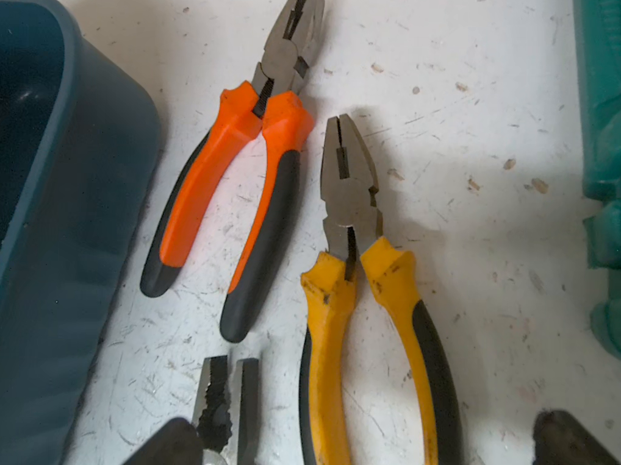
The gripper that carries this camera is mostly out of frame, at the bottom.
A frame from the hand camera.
[INFO] gripper translation to the yellow pliers @ x=352, y=225: 3 mm to the left, 7 mm up, 87 mm forward
[INFO] pre-approach gripper alignment for the orange-and-black combination pliers @ x=263, y=108: 49 mm to the left, 39 mm up
[INFO] the orange-and-black combination pliers @ x=263, y=108 forward offset from fingertips along the approach axis: 142 mm
